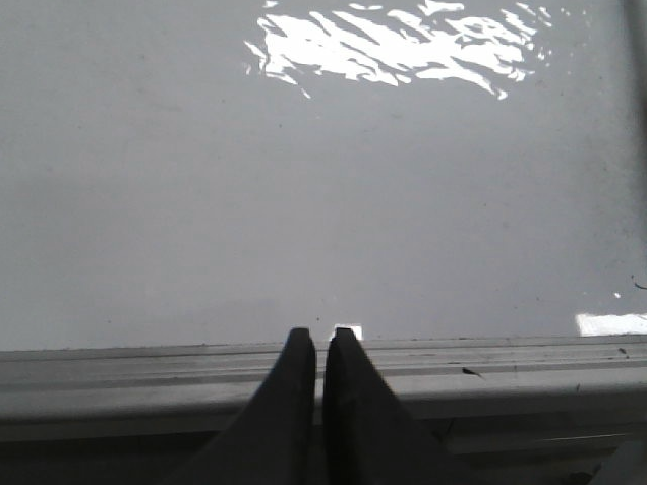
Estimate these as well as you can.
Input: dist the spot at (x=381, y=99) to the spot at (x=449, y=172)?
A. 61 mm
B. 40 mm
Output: B
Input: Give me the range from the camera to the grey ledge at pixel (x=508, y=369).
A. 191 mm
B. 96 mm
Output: A
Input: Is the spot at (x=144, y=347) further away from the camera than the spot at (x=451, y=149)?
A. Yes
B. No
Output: B
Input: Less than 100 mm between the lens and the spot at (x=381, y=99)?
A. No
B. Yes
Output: A
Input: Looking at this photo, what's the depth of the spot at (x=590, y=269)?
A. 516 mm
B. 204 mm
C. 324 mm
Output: B
